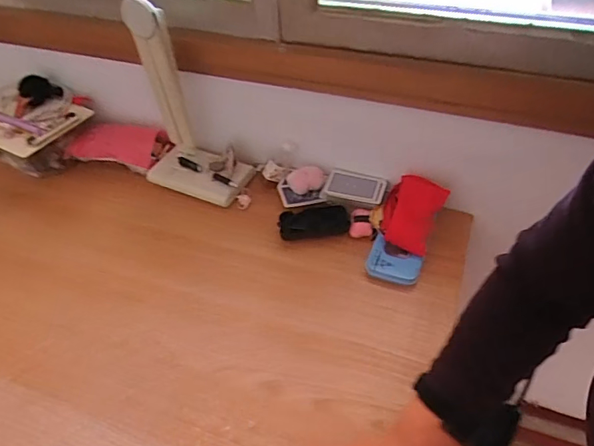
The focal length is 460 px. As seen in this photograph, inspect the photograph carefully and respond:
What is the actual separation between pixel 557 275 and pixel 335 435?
29.7 centimetres

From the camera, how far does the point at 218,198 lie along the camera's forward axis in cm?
78.7

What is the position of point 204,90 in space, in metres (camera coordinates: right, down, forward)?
(-0.145, -0.208, 0.733)

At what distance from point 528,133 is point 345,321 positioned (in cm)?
36.7

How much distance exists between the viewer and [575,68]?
584mm

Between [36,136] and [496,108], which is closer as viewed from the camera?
[496,108]

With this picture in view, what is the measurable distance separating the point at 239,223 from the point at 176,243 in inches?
4.09

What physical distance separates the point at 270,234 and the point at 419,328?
10.74 inches

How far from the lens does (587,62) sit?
0.57 meters

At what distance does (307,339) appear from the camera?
23.95 inches

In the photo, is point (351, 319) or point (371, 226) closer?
point (351, 319)

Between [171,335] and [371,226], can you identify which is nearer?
[171,335]

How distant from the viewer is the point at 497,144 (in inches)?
26.19

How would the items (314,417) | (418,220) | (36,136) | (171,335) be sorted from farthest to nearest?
(36,136) → (418,220) → (171,335) → (314,417)

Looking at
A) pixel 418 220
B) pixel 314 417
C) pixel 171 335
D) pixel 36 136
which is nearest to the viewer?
pixel 314 417

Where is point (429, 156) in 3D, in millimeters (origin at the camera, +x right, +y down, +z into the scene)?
(206, -104, 714)

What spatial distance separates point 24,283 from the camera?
27.33 inches

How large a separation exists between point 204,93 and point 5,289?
413mm

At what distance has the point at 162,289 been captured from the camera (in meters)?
0.68

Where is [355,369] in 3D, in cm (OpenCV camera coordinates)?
(7.3, 18.2, 57.5)

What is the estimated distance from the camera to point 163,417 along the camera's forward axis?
548 millimetres

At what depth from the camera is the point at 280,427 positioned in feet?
1.75

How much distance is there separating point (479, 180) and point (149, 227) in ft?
1.74
